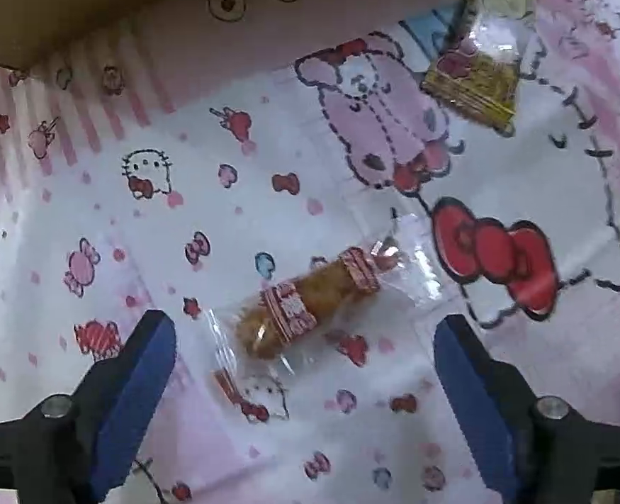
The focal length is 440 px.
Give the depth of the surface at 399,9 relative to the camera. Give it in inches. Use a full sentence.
From the lens, the surface at 399,9 is about 5.9 inches away.
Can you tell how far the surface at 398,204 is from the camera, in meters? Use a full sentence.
The distance from the camera to the surface at 398,204 is 0.144 meters.
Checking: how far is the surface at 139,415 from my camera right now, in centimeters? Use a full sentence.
The distance from the camera to the surface at 139,415 is 8.7 centimeters.
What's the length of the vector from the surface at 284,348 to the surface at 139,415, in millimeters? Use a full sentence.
The surface at 284,348 and the surface at 139,415 sit about 57 millimeters from each other.
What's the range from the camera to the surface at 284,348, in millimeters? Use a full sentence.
The camera is separated from the surface at 284,348 by 135 millimeters.
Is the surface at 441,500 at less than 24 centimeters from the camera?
Yes.
